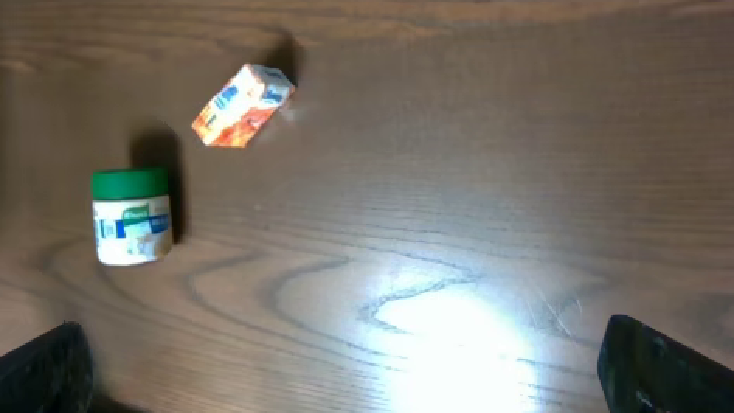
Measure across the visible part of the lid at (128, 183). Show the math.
Actual size ≈ 6.5 cm
Edge pixels: (90, 186), (166, 182)
Size in pixels = √((166 - 90)² + (186 - 182)²) = 76 px
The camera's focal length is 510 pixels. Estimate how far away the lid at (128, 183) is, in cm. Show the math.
Distance = focal length × actual size / size in pixels = 510 × 6.5 / 76 = 43.6 cm
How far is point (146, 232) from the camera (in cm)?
44.8
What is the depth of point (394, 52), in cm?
39.1
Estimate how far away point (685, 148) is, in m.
0.324
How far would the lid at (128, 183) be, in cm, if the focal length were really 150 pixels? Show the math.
Distance = focal length × actual size / size in pixels = 150 × 6.5 / 76 = 12.8 cm
